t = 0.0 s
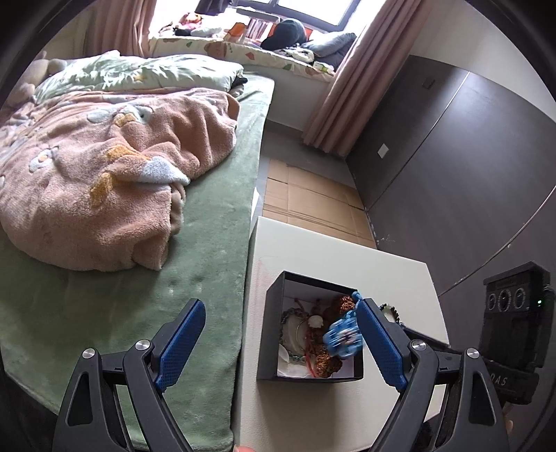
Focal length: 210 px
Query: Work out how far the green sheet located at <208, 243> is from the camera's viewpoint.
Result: 28.5 cm
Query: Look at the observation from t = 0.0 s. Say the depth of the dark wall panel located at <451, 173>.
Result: 69.7 cm
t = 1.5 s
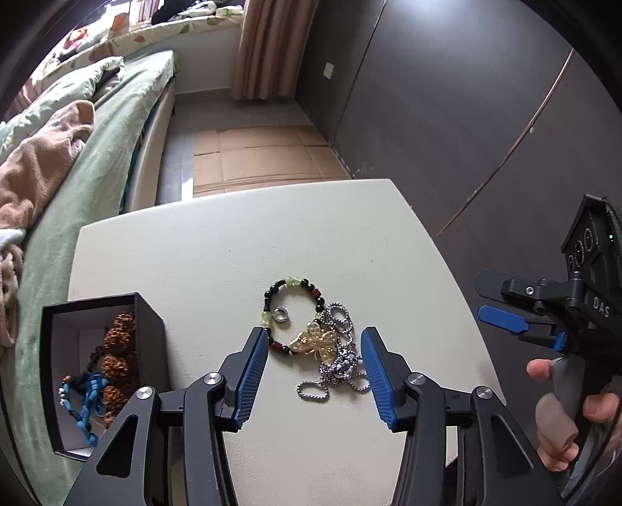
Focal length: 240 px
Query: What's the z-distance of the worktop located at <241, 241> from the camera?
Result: 22.8 cm
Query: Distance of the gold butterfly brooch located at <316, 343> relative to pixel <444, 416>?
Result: 14.3 cm
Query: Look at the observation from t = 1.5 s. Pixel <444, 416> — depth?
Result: 5.2 cm
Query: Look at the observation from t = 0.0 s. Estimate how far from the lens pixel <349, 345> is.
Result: 17.7 cm
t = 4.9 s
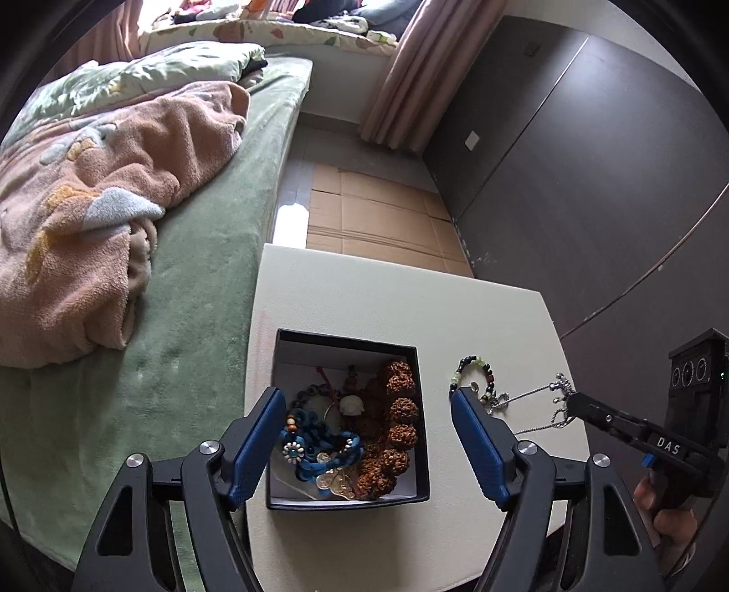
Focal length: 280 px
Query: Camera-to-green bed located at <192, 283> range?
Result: 23.0 cm
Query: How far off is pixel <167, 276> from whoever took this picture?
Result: 22.2 cm
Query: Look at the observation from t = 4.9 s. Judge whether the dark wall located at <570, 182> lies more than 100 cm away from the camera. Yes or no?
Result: No
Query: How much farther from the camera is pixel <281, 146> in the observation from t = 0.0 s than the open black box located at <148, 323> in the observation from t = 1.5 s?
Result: 134.4 cm
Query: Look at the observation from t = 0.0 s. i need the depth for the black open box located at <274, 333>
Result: 19.8 cm
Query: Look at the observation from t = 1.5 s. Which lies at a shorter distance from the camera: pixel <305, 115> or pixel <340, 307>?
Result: Pixel <340, 307>
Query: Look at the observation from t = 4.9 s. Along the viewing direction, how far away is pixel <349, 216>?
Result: 103.6 cm
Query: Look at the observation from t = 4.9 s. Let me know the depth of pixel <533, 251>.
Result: 80.2 cm
